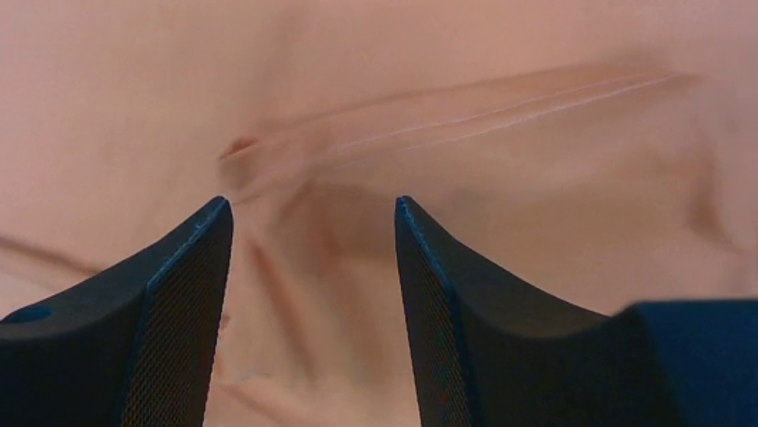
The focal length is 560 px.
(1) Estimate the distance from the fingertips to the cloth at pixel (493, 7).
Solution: 88 millimetres
